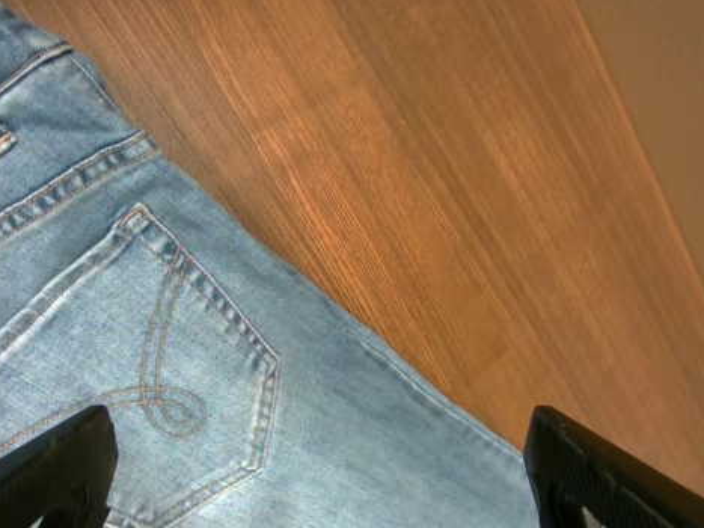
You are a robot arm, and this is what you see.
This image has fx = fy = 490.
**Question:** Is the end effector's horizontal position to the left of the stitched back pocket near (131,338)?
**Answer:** No

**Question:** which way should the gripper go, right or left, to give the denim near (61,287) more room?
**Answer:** Right

